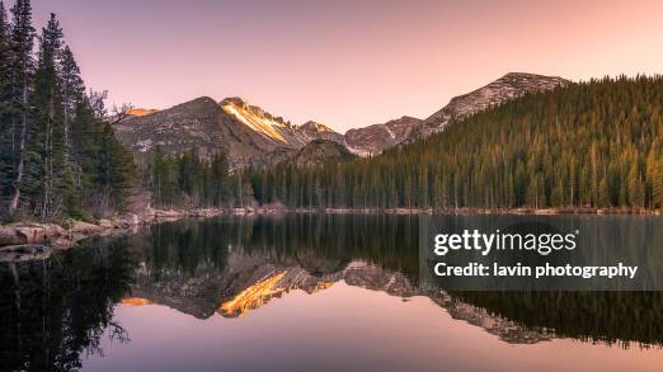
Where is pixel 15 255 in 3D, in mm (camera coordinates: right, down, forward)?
(-25328, 5615, 39222)

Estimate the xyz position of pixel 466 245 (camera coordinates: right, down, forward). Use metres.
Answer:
(14.59, 6.43, 50.62)

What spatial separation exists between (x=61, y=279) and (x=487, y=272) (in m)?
26.3

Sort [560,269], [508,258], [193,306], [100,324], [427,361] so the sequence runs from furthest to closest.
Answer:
[508,258] > [560,269] > [193,306] > [100,324] > [427,361]

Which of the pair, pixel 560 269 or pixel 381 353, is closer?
pixel 381 353

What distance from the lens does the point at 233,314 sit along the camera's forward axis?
22120mm

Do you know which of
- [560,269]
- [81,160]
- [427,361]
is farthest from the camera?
[81,160]

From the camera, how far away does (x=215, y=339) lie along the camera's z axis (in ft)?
58.0

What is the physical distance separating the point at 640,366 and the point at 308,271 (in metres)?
25.2

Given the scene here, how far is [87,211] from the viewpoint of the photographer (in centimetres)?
7856

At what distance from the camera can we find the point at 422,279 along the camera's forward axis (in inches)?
1187

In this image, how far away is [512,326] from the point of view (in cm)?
1819

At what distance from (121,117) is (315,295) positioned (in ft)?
204

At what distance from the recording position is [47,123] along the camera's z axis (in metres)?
58.7

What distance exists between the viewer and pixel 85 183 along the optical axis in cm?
7622

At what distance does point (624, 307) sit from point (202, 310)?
19.3 meters

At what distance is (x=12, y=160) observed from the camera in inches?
2257

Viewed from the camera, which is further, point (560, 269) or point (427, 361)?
point (560, 269)

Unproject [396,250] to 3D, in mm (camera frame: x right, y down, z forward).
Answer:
(6524, 6435, 46959)

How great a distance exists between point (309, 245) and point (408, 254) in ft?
47.5

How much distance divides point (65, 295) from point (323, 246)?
3185cm

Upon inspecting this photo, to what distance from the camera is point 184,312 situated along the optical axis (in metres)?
22.4
